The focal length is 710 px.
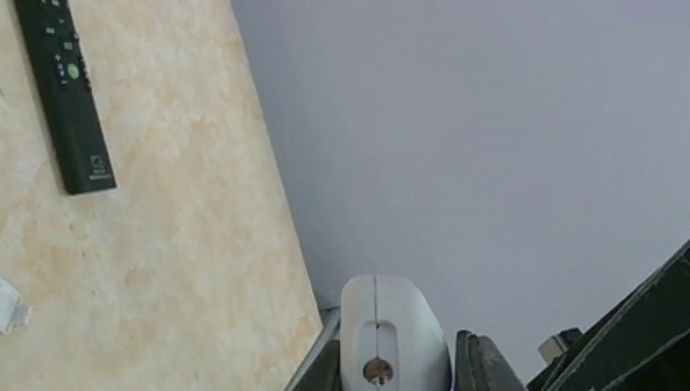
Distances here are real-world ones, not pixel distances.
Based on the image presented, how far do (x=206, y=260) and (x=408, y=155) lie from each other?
295 millimetres

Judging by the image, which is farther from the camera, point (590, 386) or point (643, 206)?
point (643, 206)

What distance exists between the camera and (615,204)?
75.3 cm

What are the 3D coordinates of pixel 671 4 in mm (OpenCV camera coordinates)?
(327, -192, 701)

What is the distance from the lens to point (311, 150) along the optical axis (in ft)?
2.673

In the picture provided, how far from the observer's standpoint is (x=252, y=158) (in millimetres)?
717

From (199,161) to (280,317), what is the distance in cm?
18.3

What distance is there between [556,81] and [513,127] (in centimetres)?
6.5

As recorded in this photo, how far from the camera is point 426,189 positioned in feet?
2.610

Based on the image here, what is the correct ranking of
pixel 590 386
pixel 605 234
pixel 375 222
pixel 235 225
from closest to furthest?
pixel 590 386
pixel 235 225
pixel 605 234
pixel 375 222

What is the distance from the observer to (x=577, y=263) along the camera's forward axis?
0.775m

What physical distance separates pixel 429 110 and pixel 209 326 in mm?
351

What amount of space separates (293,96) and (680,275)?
2.130 ft

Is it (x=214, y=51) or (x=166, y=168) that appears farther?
(x=214, y=51)

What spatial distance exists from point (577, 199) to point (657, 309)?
599 mm

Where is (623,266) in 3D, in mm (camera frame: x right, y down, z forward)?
(311, 79, 763)

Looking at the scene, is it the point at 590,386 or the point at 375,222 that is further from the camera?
the point at 375,222

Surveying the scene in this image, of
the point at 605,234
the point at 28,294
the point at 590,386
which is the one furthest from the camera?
the point at 605,234

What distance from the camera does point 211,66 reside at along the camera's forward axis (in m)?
0.666

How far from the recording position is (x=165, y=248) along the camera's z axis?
523mm

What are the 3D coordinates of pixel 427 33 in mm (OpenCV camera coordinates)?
(89, -169, 761)

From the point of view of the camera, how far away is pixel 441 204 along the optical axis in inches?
31.32

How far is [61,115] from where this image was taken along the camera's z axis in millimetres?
430
